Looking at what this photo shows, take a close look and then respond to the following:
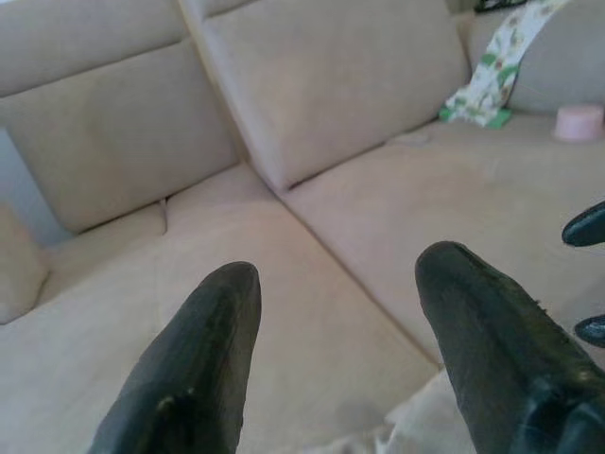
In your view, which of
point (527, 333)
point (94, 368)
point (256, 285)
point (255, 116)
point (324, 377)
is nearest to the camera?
point (527, 333)

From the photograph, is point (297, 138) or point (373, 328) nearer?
point (373, 328)

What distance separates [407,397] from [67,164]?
0.988 meters

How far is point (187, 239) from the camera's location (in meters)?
0.789

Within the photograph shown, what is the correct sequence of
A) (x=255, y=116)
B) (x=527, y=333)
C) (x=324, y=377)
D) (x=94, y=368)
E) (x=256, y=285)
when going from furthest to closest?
1. (x=255, y=116)
2. (x=94, y=368)
3. (x=324, y=377)
4. (x=256, y=285)
5. (x=527, y=333)

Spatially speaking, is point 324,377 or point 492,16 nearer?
point 324,377

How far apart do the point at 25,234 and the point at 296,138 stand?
0.628 metres

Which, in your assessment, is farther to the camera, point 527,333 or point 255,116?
point 255,116

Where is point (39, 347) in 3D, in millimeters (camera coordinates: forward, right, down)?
(585, -408, 180)

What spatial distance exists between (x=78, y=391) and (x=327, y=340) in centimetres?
32.1

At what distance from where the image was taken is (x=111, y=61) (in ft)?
3.157

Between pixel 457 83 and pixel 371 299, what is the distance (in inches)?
25.33

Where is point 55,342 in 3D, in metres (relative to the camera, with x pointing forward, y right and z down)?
(0.582, -0.382, 0.172)

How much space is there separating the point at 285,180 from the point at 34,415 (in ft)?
1.919

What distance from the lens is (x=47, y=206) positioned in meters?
1.044

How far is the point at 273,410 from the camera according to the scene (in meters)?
0.372

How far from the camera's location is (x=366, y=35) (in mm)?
841

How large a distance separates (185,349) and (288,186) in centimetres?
79.7

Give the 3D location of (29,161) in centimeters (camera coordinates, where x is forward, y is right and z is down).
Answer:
(94.6, -68.6, -17.7)

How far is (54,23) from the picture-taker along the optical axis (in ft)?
2.992

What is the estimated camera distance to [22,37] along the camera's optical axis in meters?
0.898

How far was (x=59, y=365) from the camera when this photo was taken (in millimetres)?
529

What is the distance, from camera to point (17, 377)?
533 millimetres
